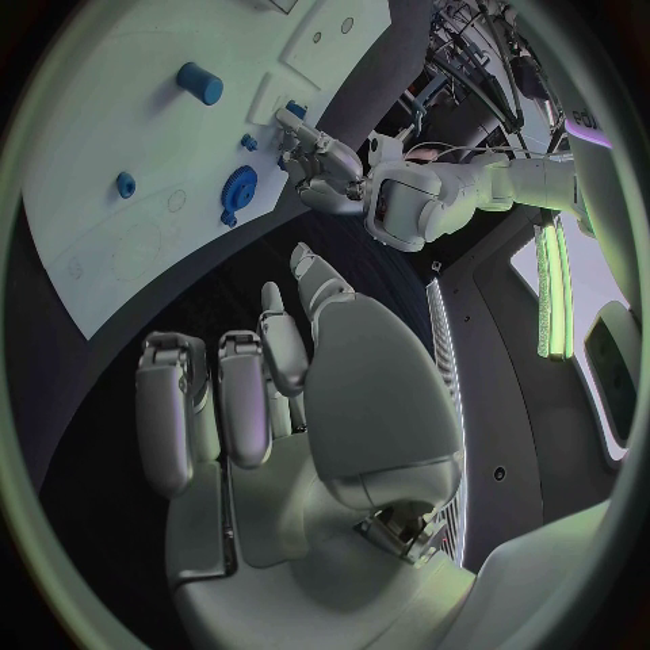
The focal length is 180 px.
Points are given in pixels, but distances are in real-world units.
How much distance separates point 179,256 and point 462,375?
6.712 feet

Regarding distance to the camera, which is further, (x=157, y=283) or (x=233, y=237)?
(x=233, y=237)

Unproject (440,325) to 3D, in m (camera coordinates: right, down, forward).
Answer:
(1.560, 0.011, 2.057)

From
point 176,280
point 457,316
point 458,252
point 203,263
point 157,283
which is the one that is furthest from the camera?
point 458,252

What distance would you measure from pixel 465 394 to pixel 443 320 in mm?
1013

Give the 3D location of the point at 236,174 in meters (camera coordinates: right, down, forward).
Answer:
(-0.111, -0.159, 0.194)

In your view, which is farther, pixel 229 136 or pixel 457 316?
pixel 457 316

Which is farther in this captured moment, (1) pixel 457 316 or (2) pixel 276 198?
(1) pixel 457 316

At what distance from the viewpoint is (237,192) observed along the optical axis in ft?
0.692

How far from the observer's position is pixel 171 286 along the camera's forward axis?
228mm

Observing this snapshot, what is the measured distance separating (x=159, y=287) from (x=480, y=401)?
6.258ft

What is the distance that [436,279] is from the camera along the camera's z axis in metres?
2.622

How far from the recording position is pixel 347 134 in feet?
1.268

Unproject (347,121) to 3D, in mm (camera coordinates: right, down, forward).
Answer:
(64, -385, 325)

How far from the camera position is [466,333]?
64.61 inches

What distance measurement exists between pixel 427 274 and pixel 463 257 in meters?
0.701

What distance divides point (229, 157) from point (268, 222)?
0.265 m

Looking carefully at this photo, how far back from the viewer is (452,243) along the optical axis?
2.376m

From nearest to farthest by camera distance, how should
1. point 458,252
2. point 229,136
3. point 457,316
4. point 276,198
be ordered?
point 229,136 → point 276,198 → point 457,316 → point 458,252

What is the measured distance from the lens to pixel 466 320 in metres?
1.734

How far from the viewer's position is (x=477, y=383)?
1.231 meters

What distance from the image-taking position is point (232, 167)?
0.184 m
